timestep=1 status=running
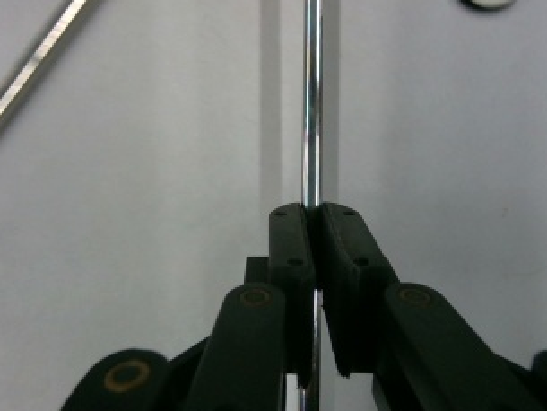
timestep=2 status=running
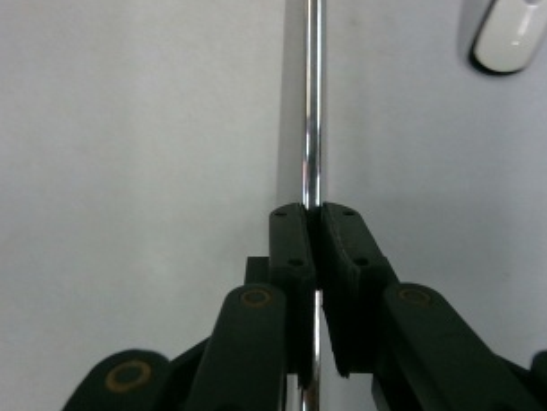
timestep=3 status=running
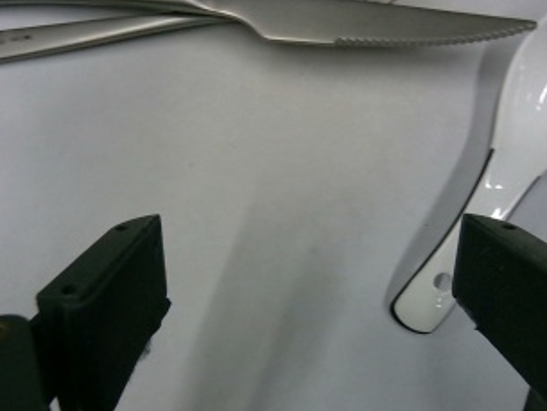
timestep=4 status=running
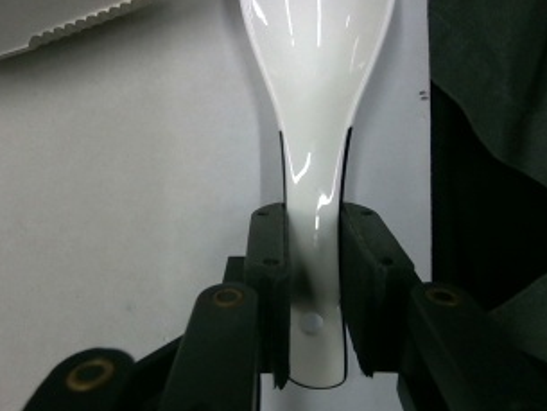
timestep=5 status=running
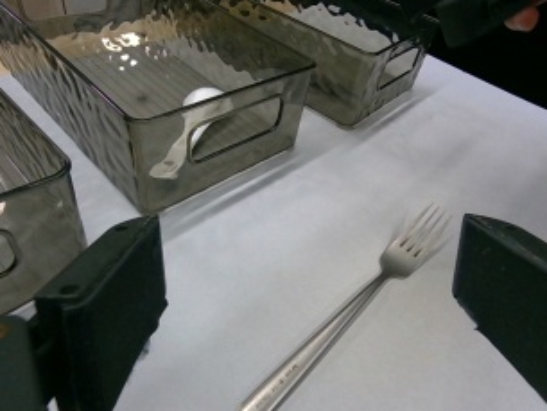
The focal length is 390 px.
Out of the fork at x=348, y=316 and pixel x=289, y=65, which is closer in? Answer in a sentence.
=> Measured from the camera, the closer of the fork at x=348, y=316 and pixel x=289, y=65 is the fork at x=348, y=316.
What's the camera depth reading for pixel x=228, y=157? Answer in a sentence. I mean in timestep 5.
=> The distance from the camera to pixel x=228, y=157 is 28.1 cm.
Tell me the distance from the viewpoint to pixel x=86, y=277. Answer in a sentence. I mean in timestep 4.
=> From where the picture was taken, pixel x=86, y=277 is about 11.5 cm away.
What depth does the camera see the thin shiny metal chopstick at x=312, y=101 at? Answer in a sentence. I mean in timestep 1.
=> The thin shiny metal chopstick at x=312, y=101 sits 12.0 cm from the camera.
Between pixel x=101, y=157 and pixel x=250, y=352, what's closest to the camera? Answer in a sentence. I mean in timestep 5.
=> In the depth comparison of pixel x=101, y=157 and pixel x=250, y=352, the closer one is pixel x=250, y=352.
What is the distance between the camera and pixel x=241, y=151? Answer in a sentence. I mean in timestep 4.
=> The depth of pixel x=241, y=151 is 11.7 cm.
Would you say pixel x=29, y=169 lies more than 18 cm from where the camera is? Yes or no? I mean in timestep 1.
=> No
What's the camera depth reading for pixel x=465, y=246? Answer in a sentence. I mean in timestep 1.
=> The range from the camera to pixel x=465, y=246 is 12.5 cm.
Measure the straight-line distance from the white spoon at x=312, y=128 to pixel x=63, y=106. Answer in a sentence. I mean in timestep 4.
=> Measured point to point, the white spoon at x=312, y=128 and pixel x=63, y=106 are 7.7 cm apart.
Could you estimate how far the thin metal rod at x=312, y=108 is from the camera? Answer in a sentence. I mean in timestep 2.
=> The camera is separated from the thin metal rod at x=312, y=108 by 11.1 cm.
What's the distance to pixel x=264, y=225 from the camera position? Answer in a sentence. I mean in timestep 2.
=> The image puts pixel x=264, y=225 at a depth of 11.7 cm.
